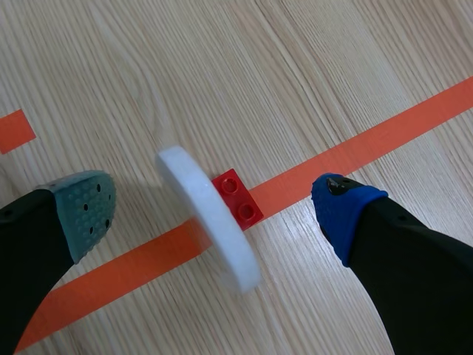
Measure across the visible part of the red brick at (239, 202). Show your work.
Physical size ≈ 3.7 cm
Edge pixels: (222, 174), (253, 224)
Apparent size = √((253 - 222)² + (224 - 174)²) = 59 px
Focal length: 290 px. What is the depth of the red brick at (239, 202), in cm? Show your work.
Distance from the camera = focal length × physical size / apparent size = 290 × 3.7 / 59 = 18.2 cm
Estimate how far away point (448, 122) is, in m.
0.213
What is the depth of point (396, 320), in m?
0.079
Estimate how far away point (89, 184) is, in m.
0.104
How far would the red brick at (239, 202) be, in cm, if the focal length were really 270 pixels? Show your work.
Distance from the camera = focal length × physical size / apparent size = 270 × 3.7 / 59 = 16.9 cm
